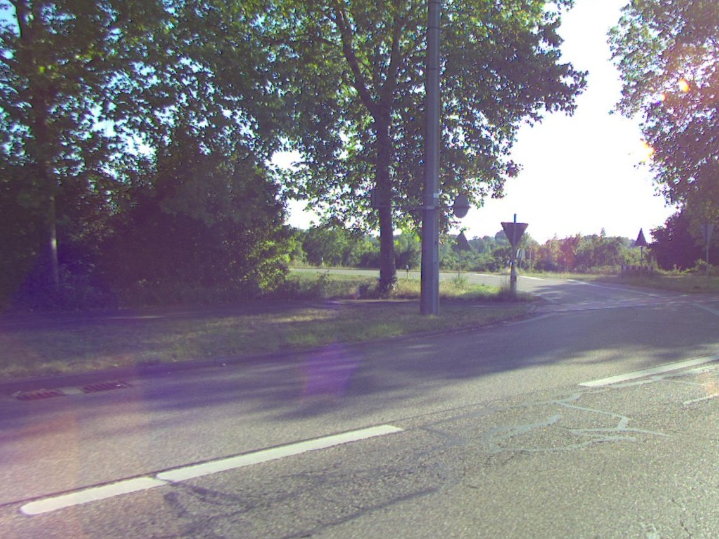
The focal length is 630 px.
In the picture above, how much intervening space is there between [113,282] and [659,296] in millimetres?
19346

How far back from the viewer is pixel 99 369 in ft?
26.3

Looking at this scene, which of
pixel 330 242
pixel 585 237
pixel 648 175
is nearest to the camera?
pixel 648 175

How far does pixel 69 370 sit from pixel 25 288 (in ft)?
28.6

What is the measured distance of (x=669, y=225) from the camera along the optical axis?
73.9 metres

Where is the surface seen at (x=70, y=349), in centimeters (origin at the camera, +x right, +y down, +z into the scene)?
(-421, 112, 952)

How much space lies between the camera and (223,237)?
71.3ft

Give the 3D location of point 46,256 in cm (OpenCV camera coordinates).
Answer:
(-758, -32, 1580)

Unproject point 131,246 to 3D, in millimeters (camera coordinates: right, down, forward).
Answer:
(-7844, -761, 22273)

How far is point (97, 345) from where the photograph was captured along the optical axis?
384 inches

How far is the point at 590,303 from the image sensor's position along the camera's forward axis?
21.6 metres

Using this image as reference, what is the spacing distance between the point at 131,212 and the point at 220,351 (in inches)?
563

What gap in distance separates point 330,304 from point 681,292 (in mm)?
15688

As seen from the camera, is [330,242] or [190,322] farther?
[330,242]

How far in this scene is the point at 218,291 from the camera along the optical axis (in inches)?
758

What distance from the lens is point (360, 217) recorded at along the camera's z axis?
24.9 m

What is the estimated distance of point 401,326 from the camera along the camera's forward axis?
12729mm

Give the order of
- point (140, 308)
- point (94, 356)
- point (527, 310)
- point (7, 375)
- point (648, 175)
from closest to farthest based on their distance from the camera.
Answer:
point (7, 375), point (94, 356), point (140, 308), point (527, 310), point (648, 175)

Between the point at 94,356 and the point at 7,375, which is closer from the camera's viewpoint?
the point at 7,375

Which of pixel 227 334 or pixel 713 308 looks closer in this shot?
pixel 227 334

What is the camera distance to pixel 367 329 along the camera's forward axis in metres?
12.2

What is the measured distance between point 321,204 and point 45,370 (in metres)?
17.9

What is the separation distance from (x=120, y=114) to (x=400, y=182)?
11.1 metres
